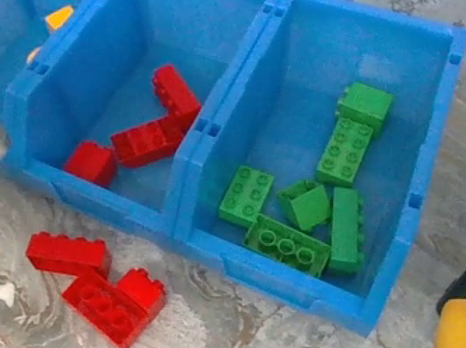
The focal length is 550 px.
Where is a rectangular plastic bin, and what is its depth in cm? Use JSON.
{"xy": [322, 42], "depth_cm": 49.3}
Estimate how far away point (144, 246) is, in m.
0.468
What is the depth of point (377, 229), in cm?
45.0
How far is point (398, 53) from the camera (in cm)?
46.4
